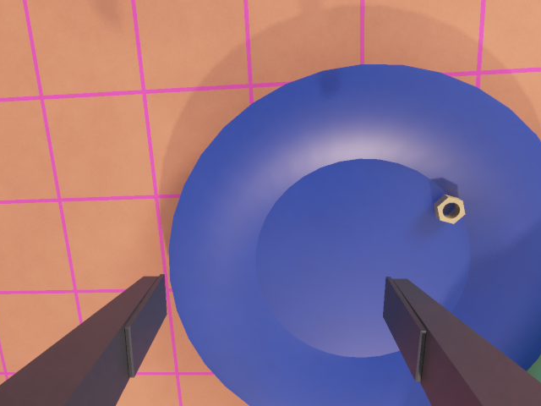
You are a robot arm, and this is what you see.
**Question:** What's the z-distance of the plate at pixel (357, 217) from the camera? No need to be exact. Tell me briefly.
**Answer:** Approximately 17 cm.

**Question:** Need to know the nearer one: the surface at (38, 260) or the nut at pixel (455, 214). Tell me briefly.
**Answer:** The nut at pixel (455, 214), by the look of it.

**Question:** At what distance from the camera does the surface at (326, 63) appear? No need to be exact. Tell me briefly.
**Answer:** It's roughly 16 cm from the lens.

**Question:** Give the depth of the surface at (61, 330) relative to the camera. No need to be exact. Tell me briefly.
**Answer:** I'd estimate 19 cm.

